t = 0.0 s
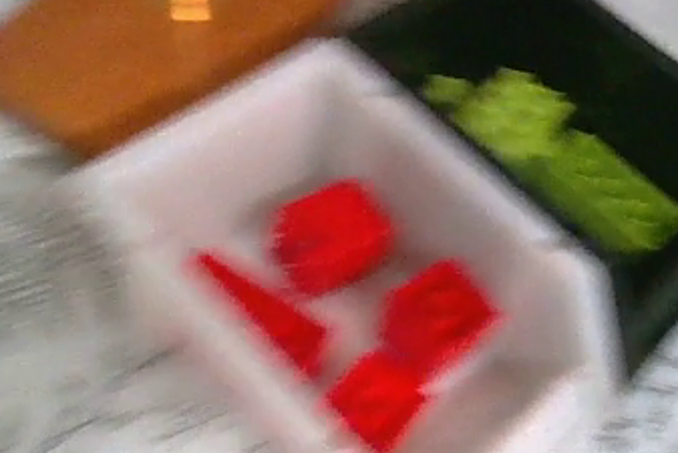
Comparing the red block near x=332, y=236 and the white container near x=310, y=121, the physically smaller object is the red block.
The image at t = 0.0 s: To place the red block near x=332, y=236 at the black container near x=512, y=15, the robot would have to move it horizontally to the right in the image.
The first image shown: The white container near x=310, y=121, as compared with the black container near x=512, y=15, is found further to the left in the image.
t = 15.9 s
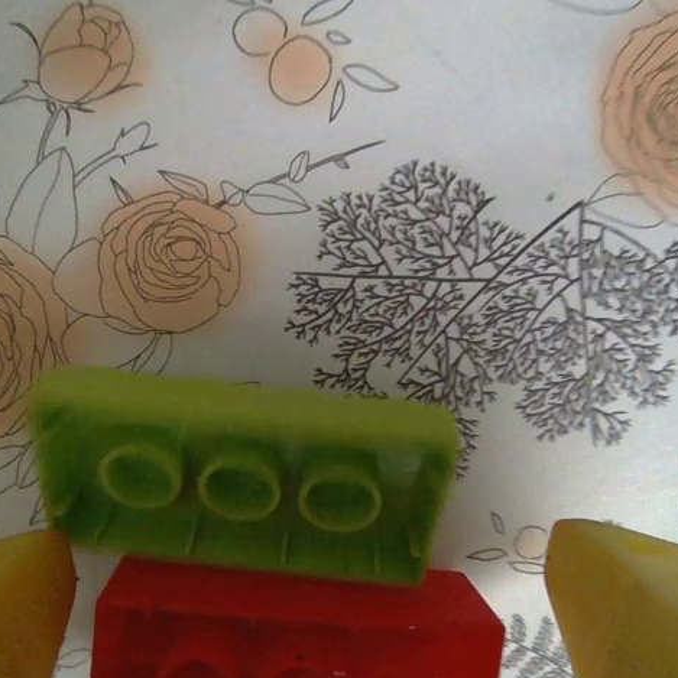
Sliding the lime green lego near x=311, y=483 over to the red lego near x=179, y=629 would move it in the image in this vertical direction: down.
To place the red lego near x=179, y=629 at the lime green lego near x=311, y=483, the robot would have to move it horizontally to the right in the image.
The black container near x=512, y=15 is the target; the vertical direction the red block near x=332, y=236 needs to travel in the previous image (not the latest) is up.
